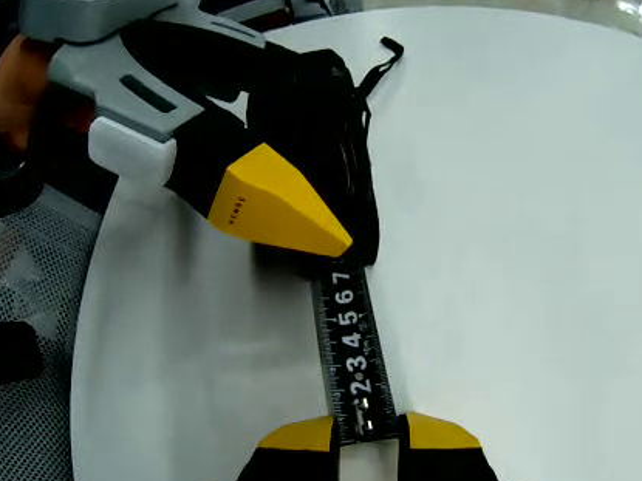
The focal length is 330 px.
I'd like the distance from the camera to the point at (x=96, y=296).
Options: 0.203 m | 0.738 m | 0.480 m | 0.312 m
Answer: 0.203 m
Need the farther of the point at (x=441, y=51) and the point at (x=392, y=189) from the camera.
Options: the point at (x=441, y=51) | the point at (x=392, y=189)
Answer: the point at (x=441, y=51)
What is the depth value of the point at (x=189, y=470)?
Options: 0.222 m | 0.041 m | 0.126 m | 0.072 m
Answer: 0.126 m
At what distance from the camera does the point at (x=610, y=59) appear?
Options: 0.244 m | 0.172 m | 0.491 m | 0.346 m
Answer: 0.244 m
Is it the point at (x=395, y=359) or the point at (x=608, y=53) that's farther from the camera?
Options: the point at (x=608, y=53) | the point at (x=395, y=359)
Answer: the point at (x=608, y=53)
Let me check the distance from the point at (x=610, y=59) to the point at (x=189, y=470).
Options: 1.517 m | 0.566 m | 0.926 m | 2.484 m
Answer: 0.566 m
